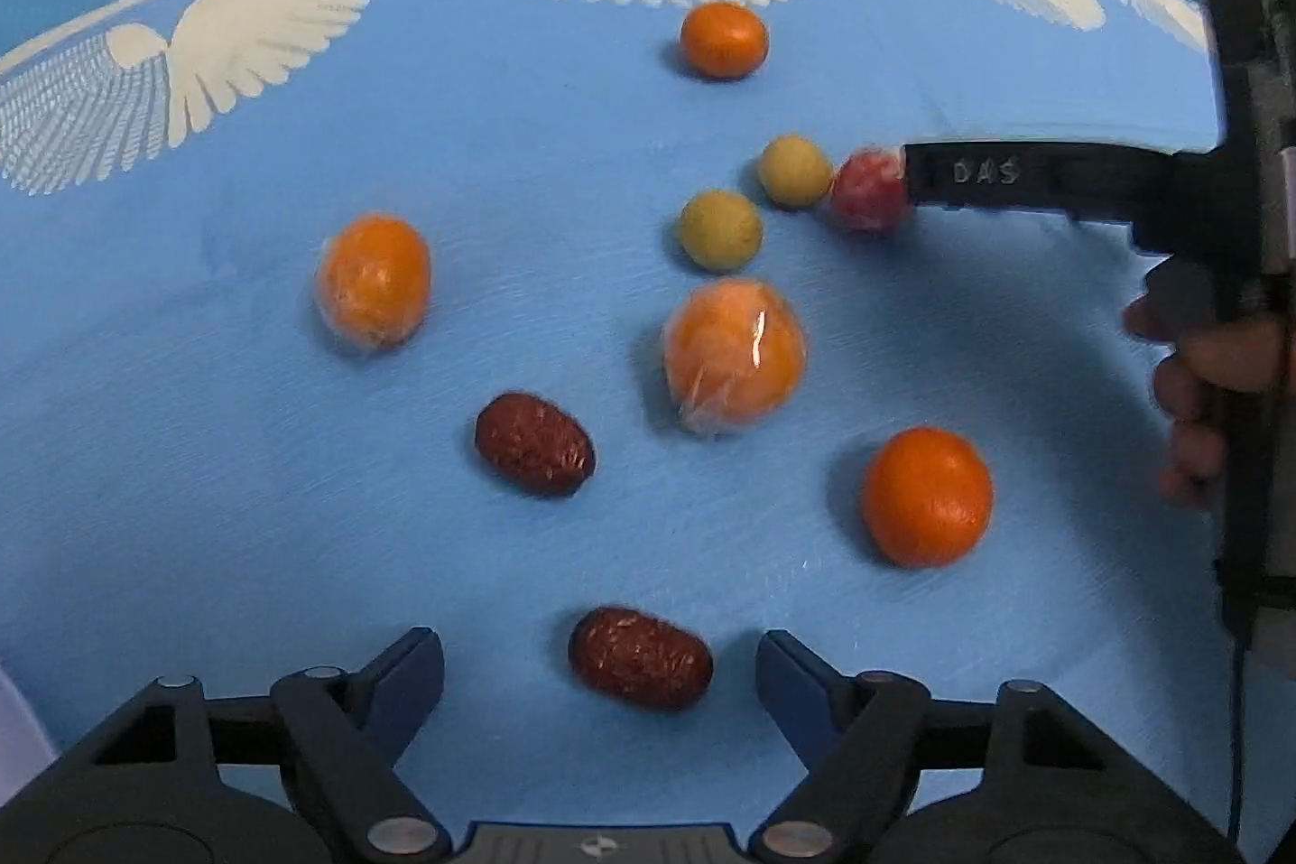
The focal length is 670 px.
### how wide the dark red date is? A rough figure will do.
2cm

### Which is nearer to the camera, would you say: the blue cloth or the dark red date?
The dark red date

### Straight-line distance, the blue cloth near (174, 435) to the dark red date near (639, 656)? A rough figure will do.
16cm

